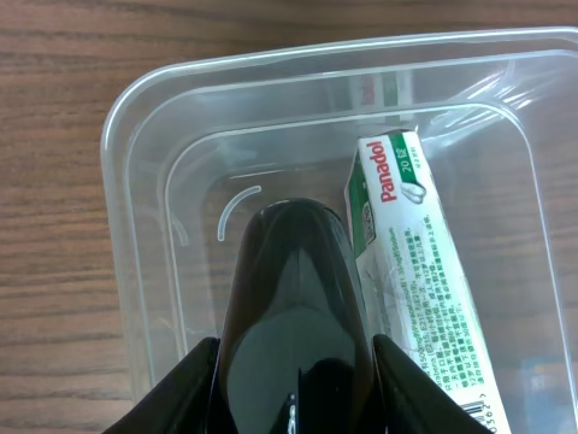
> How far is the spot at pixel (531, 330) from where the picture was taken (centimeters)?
19.7 cm
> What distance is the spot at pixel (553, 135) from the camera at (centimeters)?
20.4 cm
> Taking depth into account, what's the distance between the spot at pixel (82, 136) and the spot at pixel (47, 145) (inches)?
0.6 in
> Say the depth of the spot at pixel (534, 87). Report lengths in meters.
0.204 m
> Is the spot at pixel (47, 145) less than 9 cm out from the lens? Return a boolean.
false
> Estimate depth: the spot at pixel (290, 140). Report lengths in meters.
0.181 m
